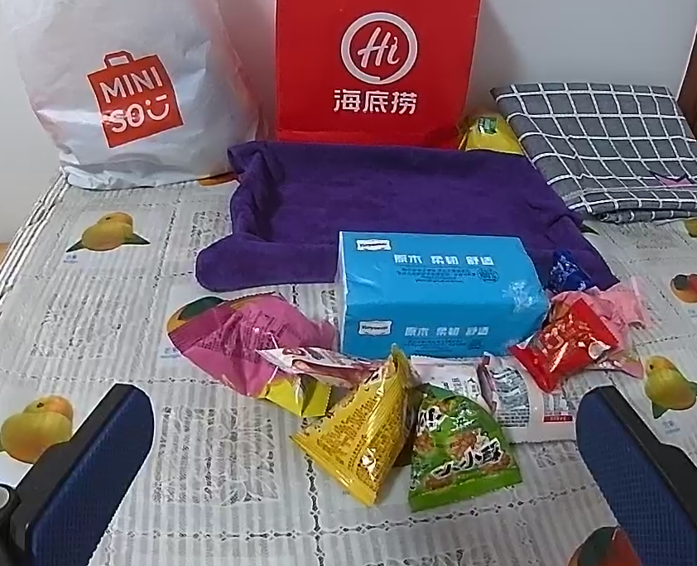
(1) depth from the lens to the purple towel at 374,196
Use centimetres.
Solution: Roughly 55.9 centimetres from the viewpoint.
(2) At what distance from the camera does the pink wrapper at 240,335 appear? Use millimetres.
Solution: 326 millimetres.
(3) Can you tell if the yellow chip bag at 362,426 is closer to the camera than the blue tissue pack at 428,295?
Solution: Yes
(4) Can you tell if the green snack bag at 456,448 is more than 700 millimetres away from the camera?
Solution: No
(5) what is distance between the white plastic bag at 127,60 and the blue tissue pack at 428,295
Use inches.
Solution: Best guess: 14.9 inches.
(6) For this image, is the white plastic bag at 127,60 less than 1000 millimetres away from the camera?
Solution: Yes
